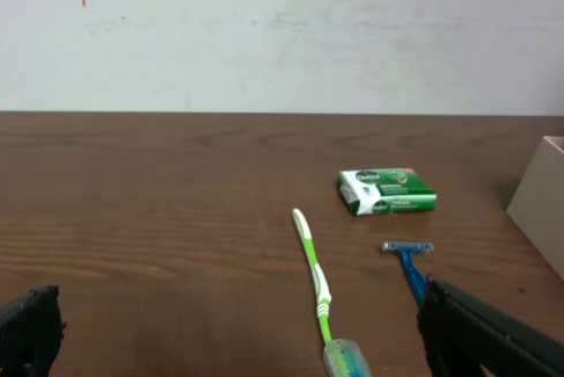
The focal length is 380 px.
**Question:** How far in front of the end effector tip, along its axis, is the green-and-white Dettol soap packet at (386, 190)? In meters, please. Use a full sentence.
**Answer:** Moving straight along its axis, the tool tip reaches the level of the green-and-white Dettol soap packet at (386, 190) after 0.266 m.

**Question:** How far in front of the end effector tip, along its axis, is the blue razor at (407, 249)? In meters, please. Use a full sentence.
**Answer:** Moving straight along its axis, the tool tip reaches the level of the blue razor at (407, 249) after 0.202 m.

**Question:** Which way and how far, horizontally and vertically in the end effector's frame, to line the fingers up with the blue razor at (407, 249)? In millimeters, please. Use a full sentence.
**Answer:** The in-plane displacement from the gripper axis to the blue razor at (407, 249) amounts to 157 mm to the right and 142 mm down.

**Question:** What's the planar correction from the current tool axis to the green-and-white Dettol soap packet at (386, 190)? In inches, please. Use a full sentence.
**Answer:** Aligning the claw with the green-and-white Dettol soap packet at (386, 190) in gripper coordinates takes 6.2 in to the right and 4.6 in down.

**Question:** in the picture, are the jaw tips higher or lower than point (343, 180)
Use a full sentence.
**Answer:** The jaw tips are lower in the picture.

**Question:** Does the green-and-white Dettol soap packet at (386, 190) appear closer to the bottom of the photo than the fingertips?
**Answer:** No.

